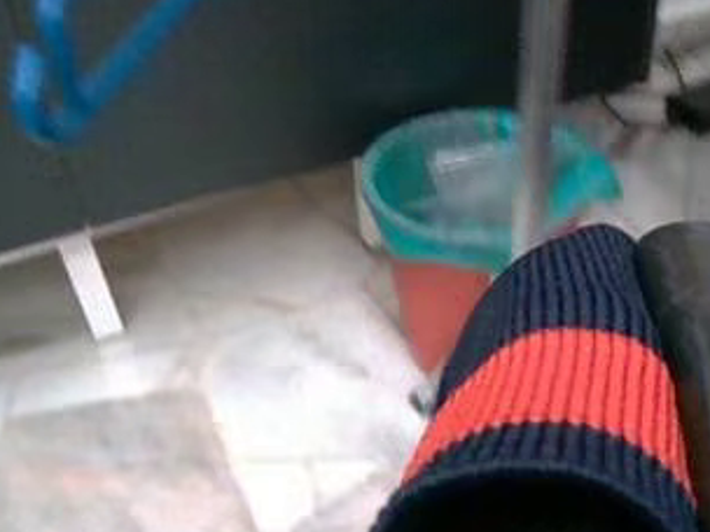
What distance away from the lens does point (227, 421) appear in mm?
1161

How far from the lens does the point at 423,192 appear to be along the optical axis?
3.825 ft

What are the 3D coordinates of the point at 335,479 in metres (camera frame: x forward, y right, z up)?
(1.076, -0.020, -0.242)

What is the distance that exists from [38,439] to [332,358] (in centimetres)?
35.5

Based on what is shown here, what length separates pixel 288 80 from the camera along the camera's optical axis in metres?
1.087

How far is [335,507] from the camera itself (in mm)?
1044

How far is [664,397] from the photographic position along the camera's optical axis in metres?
0.066

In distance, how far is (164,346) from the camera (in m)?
1.280

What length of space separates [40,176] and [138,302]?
33.8cm

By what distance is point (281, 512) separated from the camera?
1047 millimetres

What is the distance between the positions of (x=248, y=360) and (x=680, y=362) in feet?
3.901

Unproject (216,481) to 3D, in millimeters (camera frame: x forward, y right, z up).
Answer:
(1092, -152, -244)

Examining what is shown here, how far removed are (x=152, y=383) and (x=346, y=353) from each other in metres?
0.241

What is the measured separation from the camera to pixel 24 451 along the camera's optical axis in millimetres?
1158

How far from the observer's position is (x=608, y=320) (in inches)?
2.73

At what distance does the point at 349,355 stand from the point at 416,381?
10.2 centimetres

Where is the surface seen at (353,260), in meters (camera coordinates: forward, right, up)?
(1.383, 0.003, 0.008)
